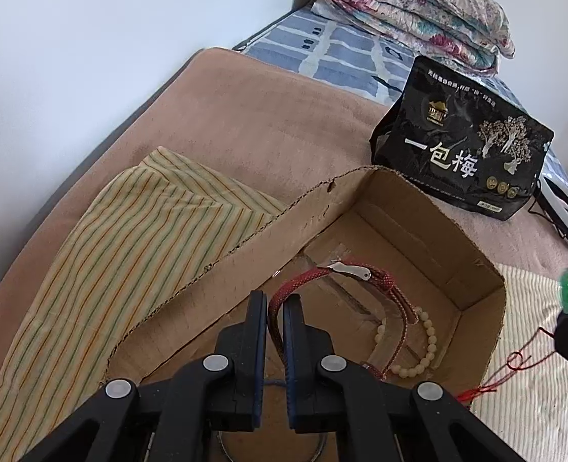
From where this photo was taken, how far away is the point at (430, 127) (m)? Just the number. 0.310
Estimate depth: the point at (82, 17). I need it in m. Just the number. 0.178
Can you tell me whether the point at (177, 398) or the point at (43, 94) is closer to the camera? point at (177, 398)
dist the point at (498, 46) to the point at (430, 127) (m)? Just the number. 0.876
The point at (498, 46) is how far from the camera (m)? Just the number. 0.739
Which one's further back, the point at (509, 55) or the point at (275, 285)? point at (509, 55)
